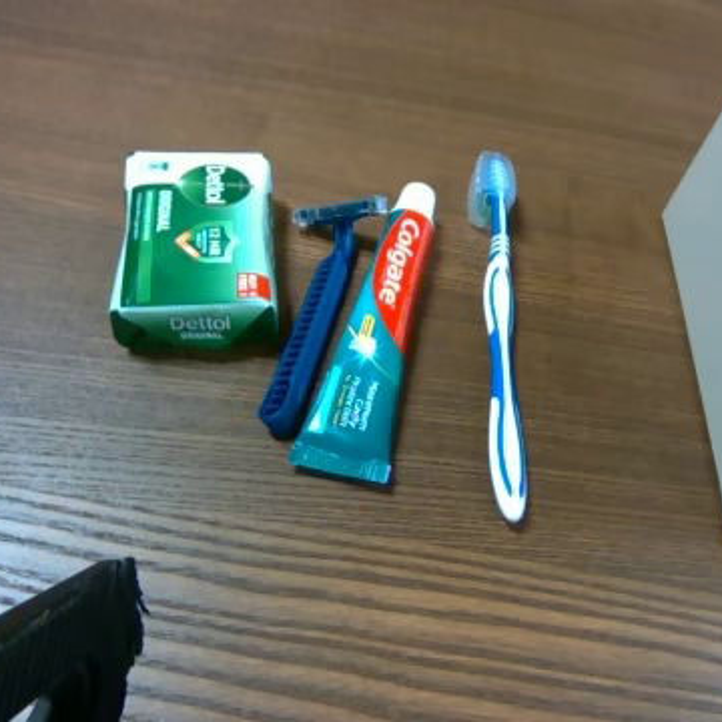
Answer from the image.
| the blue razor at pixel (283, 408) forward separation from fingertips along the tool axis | 12.7 cm |
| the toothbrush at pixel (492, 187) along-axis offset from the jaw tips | 23.9 cm |
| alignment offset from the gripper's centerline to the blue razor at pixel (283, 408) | 6.0 cm left and 4.2 cm down |
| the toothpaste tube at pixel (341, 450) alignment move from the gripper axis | 3.9 cm left and 5.4 cm down |
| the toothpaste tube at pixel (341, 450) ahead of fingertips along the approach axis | 11.9 cm |
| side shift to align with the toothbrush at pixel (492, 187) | 1.6 cm right |
